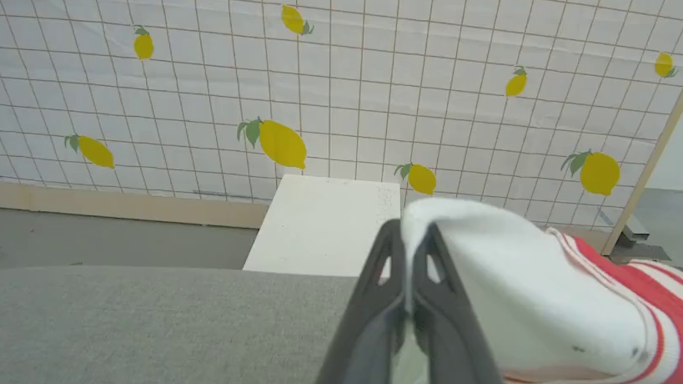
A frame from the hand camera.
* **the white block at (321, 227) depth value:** 25.9 inches
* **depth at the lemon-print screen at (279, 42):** 25.3 inches
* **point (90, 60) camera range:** 27.1 inches
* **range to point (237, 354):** 8.5 inches
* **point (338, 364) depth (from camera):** 2.6 inches
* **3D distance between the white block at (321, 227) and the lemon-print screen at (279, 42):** 11.4 inches
